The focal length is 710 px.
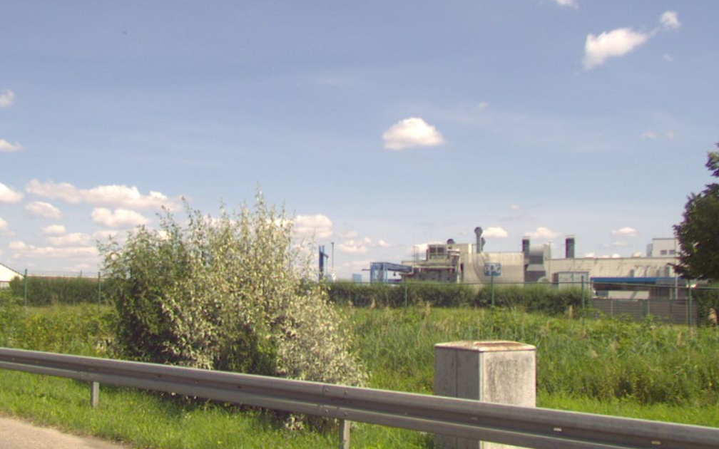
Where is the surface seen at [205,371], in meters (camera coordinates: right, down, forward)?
(-1.69, 1.55, 7.51)

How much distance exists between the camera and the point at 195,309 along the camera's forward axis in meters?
8.88

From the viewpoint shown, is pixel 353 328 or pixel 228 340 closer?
pixel 353 328

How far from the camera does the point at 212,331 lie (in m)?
8.57

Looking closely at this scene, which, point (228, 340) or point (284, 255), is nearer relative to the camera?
point (228, 340)

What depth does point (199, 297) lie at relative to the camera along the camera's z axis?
889 centimetres

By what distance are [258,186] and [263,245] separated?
2.69 ft

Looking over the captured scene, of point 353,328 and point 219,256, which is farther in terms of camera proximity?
point 219,256

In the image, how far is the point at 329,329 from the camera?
7.79 m

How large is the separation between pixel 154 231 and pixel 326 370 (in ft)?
13.1

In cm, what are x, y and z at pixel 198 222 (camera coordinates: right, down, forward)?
(-225, -4, 971)

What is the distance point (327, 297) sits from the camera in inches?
348

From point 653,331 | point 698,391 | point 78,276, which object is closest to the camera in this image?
point 698,391

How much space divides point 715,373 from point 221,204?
1376cm

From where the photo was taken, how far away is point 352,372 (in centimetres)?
743

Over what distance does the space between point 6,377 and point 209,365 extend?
16.4 feet

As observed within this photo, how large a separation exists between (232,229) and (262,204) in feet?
1.74

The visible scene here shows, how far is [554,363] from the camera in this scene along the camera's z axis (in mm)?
19196

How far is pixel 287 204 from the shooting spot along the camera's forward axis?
31.9 ft

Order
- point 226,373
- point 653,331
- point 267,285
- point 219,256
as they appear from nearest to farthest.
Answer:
1. point 226,373
2. point 267,285
3. point 219,256
4. point 653,331

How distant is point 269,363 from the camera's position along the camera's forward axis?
26.8 feet

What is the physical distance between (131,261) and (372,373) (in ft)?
14.4

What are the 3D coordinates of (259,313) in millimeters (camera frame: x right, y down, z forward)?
(-1243, 1059, 8651)
